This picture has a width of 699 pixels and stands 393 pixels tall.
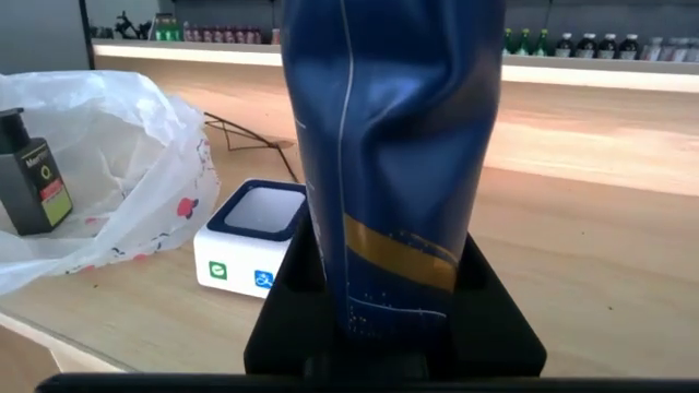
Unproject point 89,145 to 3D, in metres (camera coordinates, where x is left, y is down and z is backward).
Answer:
(0.360, -0.074, -0.493)

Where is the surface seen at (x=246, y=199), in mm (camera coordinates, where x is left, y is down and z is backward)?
(106, 1, -370)

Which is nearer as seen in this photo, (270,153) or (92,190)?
(92,190)

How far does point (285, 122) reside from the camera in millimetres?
707

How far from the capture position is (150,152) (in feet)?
1.672

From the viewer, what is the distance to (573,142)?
50.1cm

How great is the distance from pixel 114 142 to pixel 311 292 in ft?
1.775

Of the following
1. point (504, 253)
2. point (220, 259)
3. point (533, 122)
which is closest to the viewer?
point (220, 259)

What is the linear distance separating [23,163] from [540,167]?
2.155 ft

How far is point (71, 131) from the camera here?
0.460 meters

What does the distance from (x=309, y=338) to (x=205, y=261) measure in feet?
0.893

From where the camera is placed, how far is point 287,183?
0.394m

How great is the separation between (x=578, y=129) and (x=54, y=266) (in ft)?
2.025

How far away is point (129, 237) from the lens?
13.30 inches

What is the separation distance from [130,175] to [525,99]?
584 mm

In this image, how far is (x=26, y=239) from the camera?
0.376 metres

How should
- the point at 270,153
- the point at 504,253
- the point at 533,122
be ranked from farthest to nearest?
the point at 270,153, the point at 533,122, the point at 504,253

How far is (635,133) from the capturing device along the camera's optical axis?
46.9 cm

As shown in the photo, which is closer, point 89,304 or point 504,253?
point 89,304

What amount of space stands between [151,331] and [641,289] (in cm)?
46.3

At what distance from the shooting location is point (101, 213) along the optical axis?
1.529 ft

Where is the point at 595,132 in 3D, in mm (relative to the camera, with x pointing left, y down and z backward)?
(-337, -91, -486)

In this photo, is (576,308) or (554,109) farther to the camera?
(554,109)
